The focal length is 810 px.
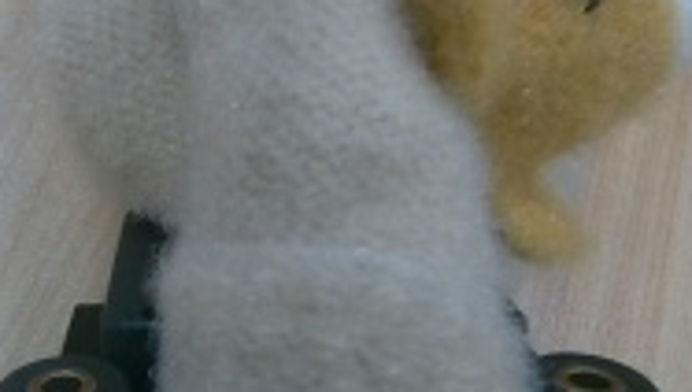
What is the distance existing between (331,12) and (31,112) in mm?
60

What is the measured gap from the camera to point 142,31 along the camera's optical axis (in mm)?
88

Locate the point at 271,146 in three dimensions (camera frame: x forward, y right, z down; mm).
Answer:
(75, -7, -5)

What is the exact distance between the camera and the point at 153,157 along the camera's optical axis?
0.299 ft

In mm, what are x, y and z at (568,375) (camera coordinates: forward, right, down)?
(86, 22, 19)

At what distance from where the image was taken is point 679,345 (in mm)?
130

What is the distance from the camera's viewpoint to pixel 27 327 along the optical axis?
0.334 ft

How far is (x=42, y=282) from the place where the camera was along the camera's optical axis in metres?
0.105

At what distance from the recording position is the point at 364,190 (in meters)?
0.074

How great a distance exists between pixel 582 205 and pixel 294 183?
0.076 m

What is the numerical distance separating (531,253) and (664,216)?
0.098ft

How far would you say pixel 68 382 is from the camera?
0.077 m

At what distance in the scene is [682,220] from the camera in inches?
5.58

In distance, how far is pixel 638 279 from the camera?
0.133 meters

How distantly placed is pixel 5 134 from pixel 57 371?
5.0 centimetres

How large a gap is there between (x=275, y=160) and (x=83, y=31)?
0.104 feet

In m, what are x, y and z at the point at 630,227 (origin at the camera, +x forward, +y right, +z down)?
(0.138, 0.045, 0.006)
